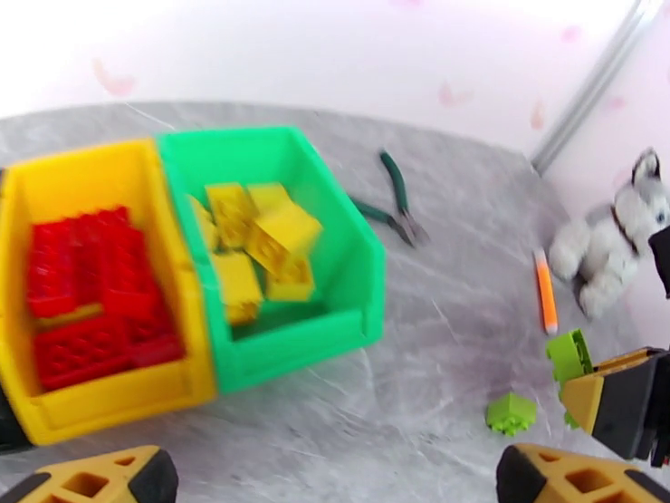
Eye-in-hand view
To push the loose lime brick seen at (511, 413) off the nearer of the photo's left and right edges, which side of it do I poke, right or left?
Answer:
left
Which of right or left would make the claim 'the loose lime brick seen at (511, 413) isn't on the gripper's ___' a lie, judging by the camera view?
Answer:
right
